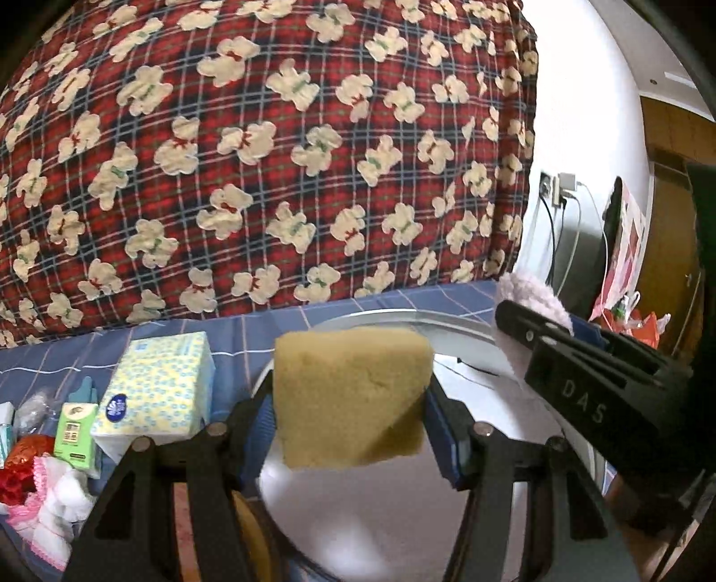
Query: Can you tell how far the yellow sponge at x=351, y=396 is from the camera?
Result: roughly 98 mm
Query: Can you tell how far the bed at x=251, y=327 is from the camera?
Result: roughly 360 mm
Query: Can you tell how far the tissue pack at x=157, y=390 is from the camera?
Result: roughly 166 mm
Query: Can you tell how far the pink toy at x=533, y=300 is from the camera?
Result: roughly 137 mm
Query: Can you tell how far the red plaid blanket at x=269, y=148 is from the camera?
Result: roughly 300 mm
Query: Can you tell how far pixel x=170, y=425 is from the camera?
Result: roughly 143 mm
